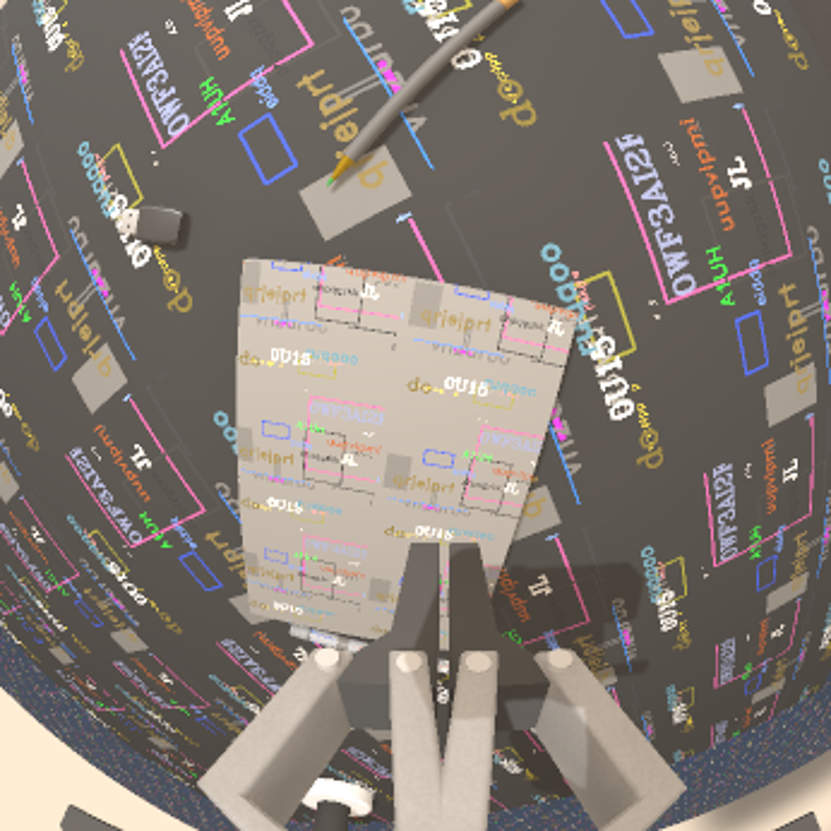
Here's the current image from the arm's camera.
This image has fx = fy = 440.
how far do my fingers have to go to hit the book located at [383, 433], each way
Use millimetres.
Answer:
Left by 28 mm; up by 0 mm; forward by 90 mm
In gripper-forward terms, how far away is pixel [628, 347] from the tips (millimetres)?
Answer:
99 mm
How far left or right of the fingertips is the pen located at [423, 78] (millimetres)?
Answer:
Left by 9 mm
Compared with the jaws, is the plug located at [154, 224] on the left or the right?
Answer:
Left
